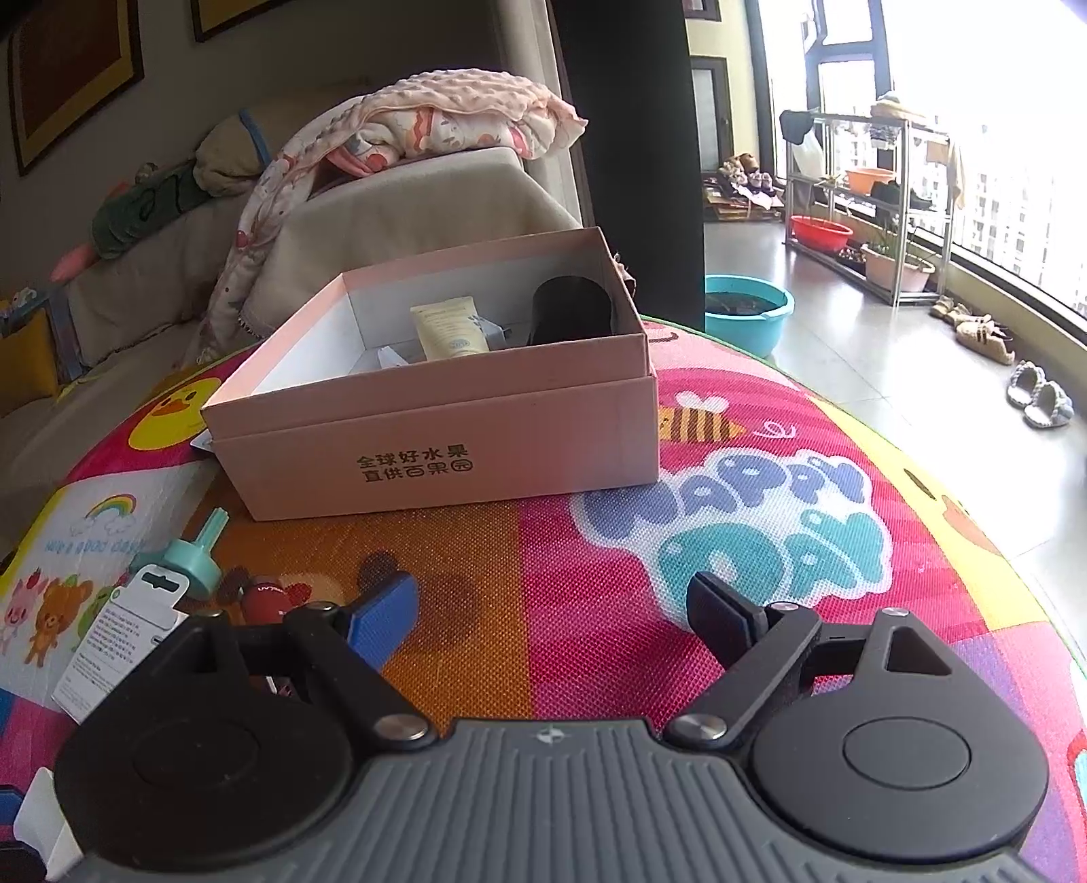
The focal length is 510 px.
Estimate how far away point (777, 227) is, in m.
2.55
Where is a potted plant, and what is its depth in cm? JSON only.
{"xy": [877, 253], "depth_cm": 164.1}
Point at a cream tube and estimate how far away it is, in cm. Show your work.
Position in the image: (447, 326)
Edges: (418, 335), (478, 323)
Apparent size = sqrt((478 - 418)**2 + (335 - 323)**2) = 61 px
Actual size ~ 3.8 cm
Distance from the camera = focal length * actual size / apparent size = 510 * 3.8 / 61 = 31.8 cm
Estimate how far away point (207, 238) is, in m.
0.91
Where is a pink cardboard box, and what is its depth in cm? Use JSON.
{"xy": [311, 433], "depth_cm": 19.2}
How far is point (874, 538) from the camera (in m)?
0.17
